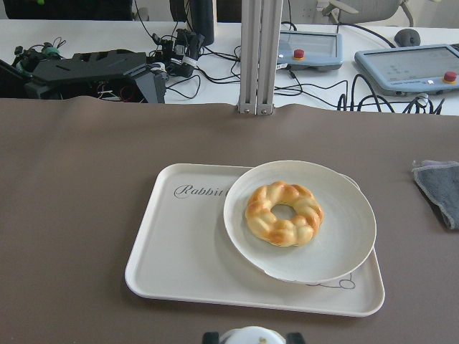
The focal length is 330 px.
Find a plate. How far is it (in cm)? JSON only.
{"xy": [336, 237], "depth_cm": 44.4}
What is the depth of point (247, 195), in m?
0.49
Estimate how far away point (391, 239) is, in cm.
44.8
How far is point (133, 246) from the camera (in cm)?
42.7
